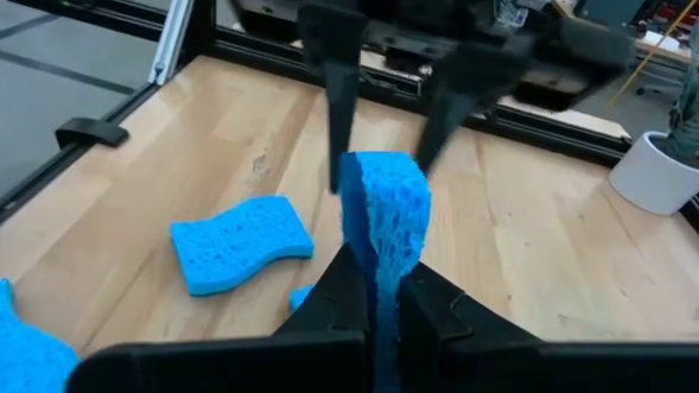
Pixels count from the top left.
Can you tell how far the bright blue sponge at (385, 205) is from the camera? Measure in centimetres. Digits only. 8.6
Estimate the distance that separates the surface at (410, 311) and the bright blue sponge at (385, 205). Measure in centimetres. Digits only. 2.3
Measured from the camera, is the surface at (410, 311) farther than the surface at (293, 82)? no
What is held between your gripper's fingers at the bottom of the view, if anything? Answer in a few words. a blue sponge
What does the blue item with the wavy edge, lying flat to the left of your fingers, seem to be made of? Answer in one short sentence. It seems to be made of soft, porous sponge.
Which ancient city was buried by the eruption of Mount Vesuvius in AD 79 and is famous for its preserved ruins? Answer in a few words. Pompeii
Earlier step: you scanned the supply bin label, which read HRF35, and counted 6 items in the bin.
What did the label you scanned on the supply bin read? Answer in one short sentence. The supply bin label read HRF35.
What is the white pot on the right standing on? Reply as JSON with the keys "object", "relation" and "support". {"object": "white pot", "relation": "on", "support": "wooden table"}
